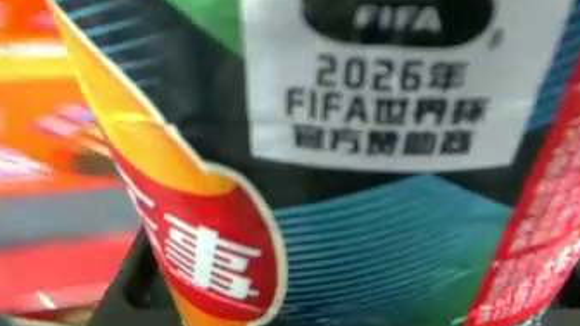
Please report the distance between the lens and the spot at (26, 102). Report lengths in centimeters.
33.4 centimeters.
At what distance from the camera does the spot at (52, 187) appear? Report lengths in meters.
0.381 meters.
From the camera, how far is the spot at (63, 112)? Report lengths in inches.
13.5 inches.
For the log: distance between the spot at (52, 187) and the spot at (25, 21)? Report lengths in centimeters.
12.2 centimeters.
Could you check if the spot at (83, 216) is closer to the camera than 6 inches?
Nope.
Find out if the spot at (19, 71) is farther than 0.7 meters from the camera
Nope.
